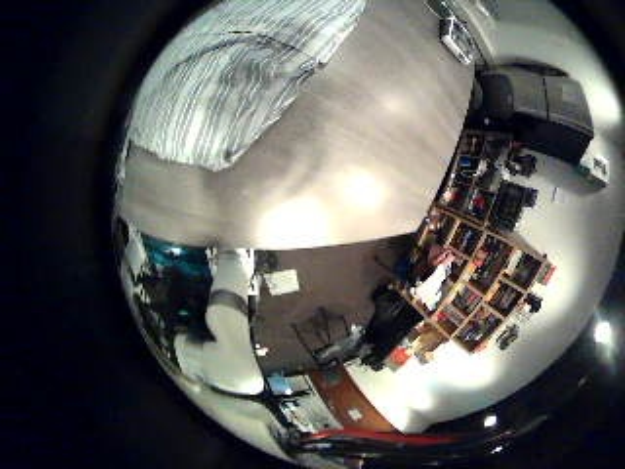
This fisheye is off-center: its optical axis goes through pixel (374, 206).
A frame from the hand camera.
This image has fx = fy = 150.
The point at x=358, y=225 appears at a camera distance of 1.2 feet.
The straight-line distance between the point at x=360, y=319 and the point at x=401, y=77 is 9.6 feet.
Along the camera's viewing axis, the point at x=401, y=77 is 0.9 feet out.
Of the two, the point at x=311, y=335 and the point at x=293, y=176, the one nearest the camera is the point at x=293, y=176.
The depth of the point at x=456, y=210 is 6.1 feet.
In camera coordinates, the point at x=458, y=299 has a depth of 5.2 feet.
